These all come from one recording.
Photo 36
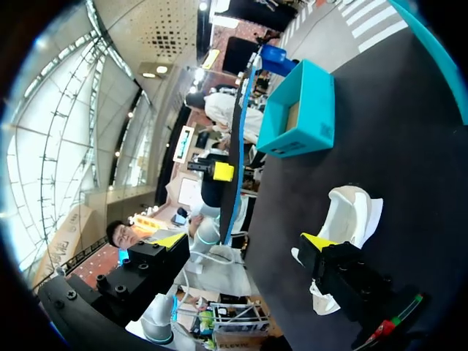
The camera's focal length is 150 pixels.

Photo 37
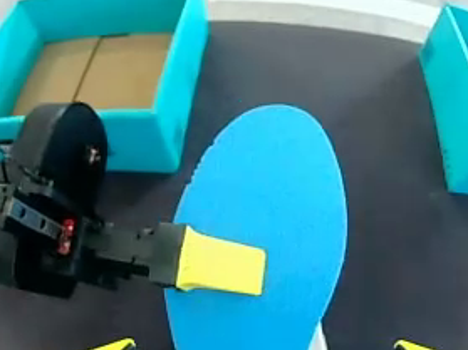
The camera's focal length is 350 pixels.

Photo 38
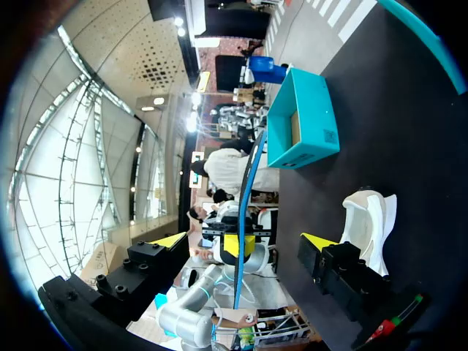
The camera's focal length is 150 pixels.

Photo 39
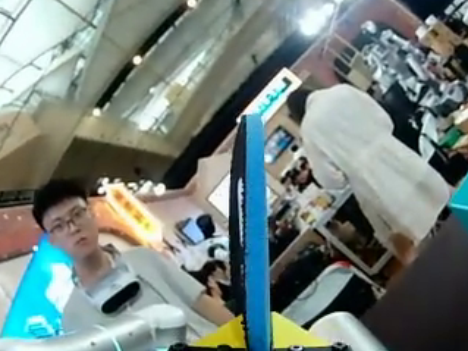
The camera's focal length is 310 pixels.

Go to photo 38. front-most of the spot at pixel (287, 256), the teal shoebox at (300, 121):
the teal shoebox at (300, 121)
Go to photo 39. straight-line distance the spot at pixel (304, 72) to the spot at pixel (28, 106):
554.5 cm
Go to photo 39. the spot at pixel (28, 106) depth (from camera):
412.8 cm
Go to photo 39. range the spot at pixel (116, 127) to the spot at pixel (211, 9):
321.5 cm
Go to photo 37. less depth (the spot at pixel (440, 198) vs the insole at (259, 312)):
the insole at (259, 312)
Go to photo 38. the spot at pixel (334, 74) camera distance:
36.4 cm
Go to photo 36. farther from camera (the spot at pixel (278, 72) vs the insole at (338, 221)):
the spot at pixel (278, 72)
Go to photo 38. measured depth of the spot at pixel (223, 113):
418.5 cm
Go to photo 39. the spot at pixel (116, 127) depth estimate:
624.1 cm
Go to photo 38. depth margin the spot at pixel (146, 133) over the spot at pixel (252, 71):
288.7 cm
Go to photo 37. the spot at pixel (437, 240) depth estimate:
44.1 cm
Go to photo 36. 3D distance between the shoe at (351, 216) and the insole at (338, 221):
3.8 cm
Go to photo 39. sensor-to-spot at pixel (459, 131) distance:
204.9 cm
